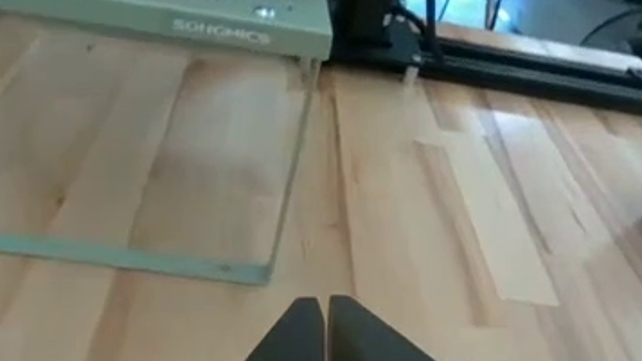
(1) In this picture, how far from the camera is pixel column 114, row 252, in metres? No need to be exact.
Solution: About 0.33 metres.
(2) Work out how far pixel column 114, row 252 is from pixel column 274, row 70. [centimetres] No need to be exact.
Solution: About 29 centimetres.
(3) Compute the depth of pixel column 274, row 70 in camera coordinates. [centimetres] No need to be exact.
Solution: About 57 centimetres.
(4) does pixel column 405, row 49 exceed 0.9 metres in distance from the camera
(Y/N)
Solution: N.
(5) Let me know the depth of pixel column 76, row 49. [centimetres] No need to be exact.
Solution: About 53 centimetres.
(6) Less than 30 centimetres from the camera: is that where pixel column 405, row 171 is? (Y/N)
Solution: N.
